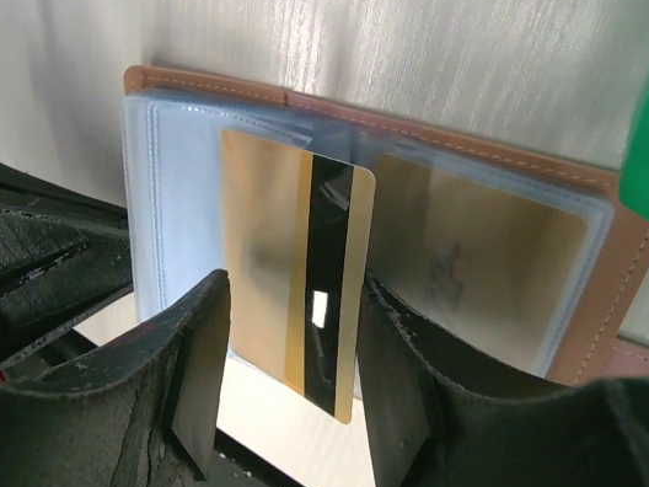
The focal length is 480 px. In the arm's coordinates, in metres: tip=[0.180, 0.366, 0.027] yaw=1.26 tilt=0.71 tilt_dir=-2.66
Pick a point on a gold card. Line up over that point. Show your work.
Gold card: at (298, 208)
Where the gripper would land: (292, 278)
Offset right in the image ≈ 0.006 m
Offset up in the image ≈ 0.027 m
Image right, in the arm's axes = (cos(yaw), sin(yaw)) = (cos(1.26), sin(1.26)) = (0.306, 0.952)
Image up, in the arm's axes = (-sin(yaw), cos(yaw)) = (-0.952, 0.306)
Move = offset right × image right + offset up × image up = 0.006 × (0.306, 0.952) + 0.027 × (-0.952, 0.306) = (-0.024, 0.014) m
Goal = tip + move = (0.180, 0.366) + (-0.024, 0.014) = (0.156, 0.380) m
Distance to move = √((-0.024)² + 0.014²) = 0.028 m
Lined up to begin with (within 0.02 m)? 0.028 ≥ 0.02, so no
